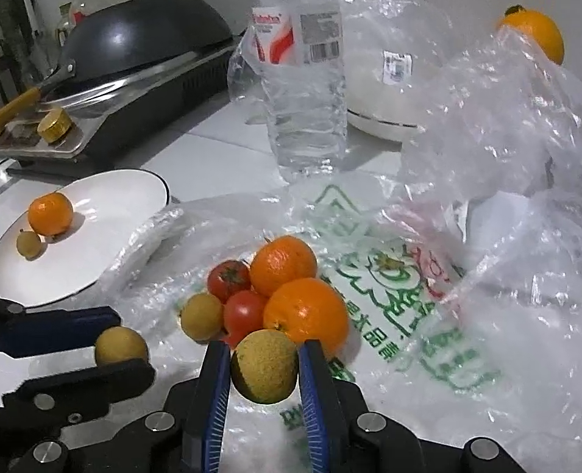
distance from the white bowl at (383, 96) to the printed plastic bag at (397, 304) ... 21.3cm
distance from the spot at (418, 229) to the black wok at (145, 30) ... 46.1cm
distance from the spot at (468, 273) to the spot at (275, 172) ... 21.8cm
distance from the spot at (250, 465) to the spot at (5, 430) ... 11.3cm
